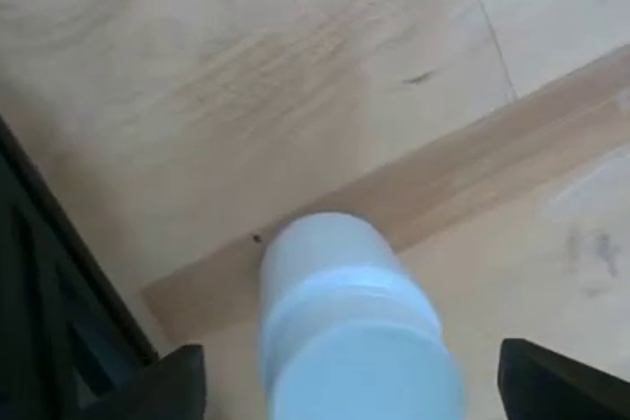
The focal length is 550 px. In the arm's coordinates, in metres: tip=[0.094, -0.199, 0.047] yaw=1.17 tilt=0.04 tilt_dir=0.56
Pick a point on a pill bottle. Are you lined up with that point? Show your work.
Pill bottle: pixel (355, 359)
Going straight down, the gripper lands at: (348, 358)
Offset right in the picture ≈ 0.000 m
Offset up in the picture ≈ 0.004 m
Picture right, in the arm's axes = (cos(yaw), sin(yaw)) = (cos(1.17), sin(1.17)) = (0.390, 0.921)
Picture up, in the arm's axes = (-sin(yaw), cos(yaw)) = (-0.921, 0.390)
Move = offset right × picture right + offset up × picture up = 0.000 × (0.390, 0.921) + 0.004 × (-0.921, 0.390) = (-0.004, 0.002) m
Goal = tip + move = (0.094, -0.199) + (-0.004, 0.002) = (0.090, -0.197) m
Length of the move = √((-0.004)² + 0.002²) = 0.004 m
Lined up (within 0.02 m)? 0.004 < 0.02, so yes
